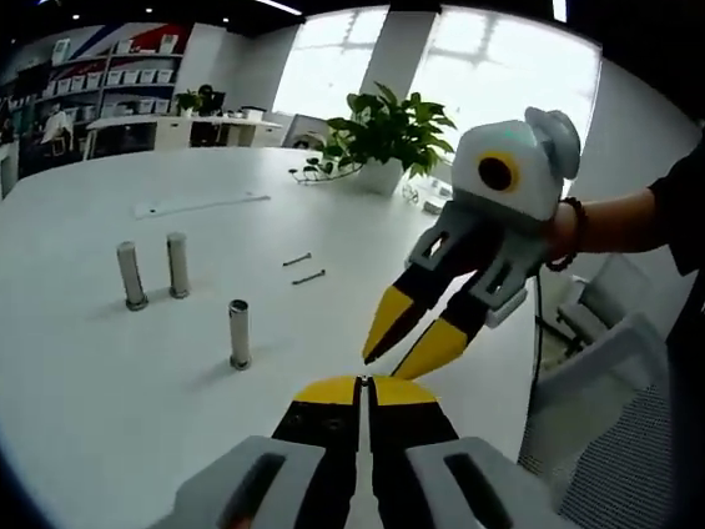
Q1. Point (170, 238) is how far from the camera?
A1. 0.201 m

Q2. Estimate depth: point (383, 56).
A2. 2.287 m

Q3. Judging from the image, how far is point (290, 50) from point (357, 167)?
A3. 4.259 m

Q4. Measure point (351, 368) to point (423, 119), straight line.
A4. 0.761 m

Q5. What is the distance between the camera and point (423, 119)?
A5. 0.711 m

Q6. At what distance from the camera does point (351, 368) appear?
A6. 0.227 m

